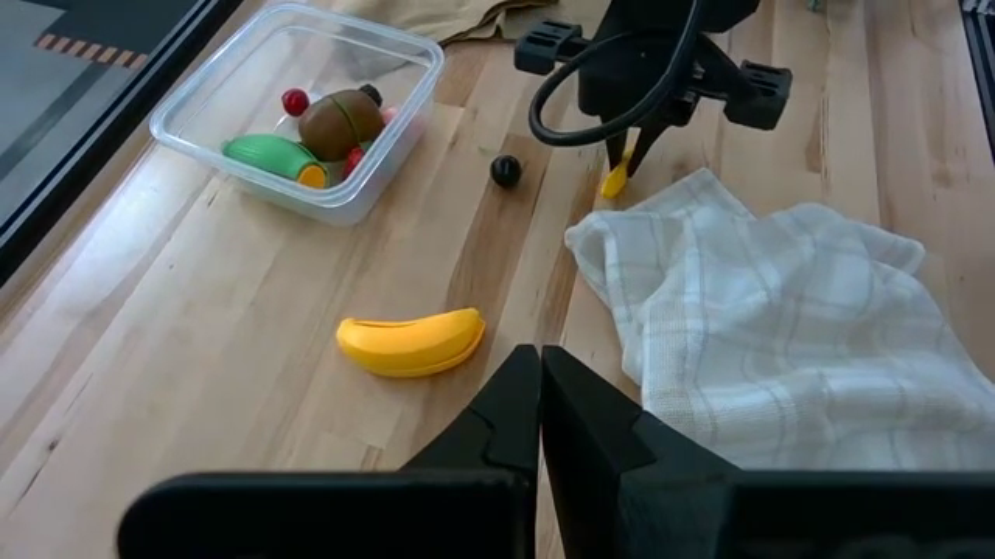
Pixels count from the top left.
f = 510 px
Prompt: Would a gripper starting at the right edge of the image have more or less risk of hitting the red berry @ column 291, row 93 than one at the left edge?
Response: Less.

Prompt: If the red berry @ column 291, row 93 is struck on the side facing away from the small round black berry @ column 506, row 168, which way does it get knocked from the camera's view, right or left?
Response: Right.

